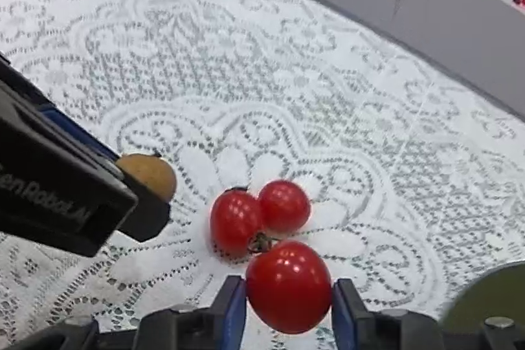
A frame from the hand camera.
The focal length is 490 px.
Teleop here, how wide is the red tomato near column 289, row 281 so I can set the jaws? Reply in plain English.

My estimate is 1.1 inches.

Please report the distance between the lens and the red tomato near column 289, row 281. Reply in plain English.

5.7 inches from the camera.

